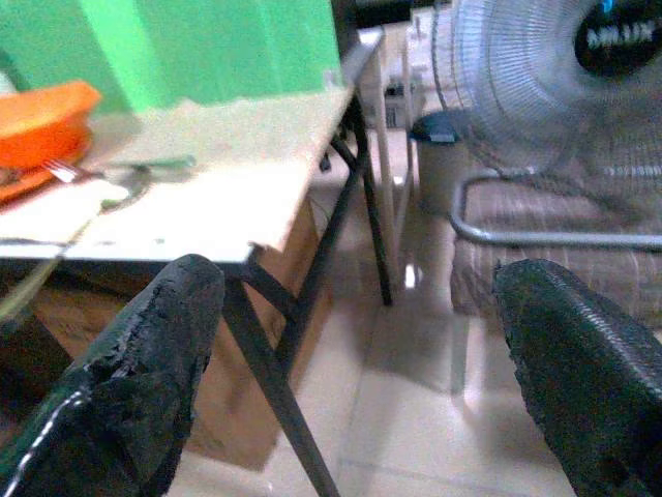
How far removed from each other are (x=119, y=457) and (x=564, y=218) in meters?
0.737

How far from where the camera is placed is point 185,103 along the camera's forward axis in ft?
1.927

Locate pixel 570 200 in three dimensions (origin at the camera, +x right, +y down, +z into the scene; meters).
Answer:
(0.400, -0.076, 0.698)

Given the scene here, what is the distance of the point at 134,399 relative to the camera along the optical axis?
0.062 meters

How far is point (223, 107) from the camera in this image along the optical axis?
0.573 m

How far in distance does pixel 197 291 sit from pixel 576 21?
1.839ft

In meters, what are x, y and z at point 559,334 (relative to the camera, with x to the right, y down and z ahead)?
(0.041, 0.016, 0.075)

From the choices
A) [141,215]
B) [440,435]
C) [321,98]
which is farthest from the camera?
[440,435]

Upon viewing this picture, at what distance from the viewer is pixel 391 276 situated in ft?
3.746

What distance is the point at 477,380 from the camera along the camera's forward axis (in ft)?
3.044

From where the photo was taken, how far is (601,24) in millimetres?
462

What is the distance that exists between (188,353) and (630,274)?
25.95 inches

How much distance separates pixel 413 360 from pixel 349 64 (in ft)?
2.236

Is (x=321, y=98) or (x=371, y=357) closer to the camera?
(x=321, y=98)

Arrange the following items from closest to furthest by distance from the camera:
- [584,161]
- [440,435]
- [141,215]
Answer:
[141,215] → [584,161] → [440,435]

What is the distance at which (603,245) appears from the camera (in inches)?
23.74

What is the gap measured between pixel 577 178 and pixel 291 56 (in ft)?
1.681

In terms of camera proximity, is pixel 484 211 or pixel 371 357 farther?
pixel 371 357

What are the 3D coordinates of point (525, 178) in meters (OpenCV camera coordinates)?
(0.352, -0.122, 0.754)

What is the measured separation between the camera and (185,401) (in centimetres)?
7.6

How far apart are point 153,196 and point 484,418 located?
77.5 centimetres

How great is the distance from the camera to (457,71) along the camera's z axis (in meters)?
0.580

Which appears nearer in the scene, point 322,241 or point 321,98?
point 321,98
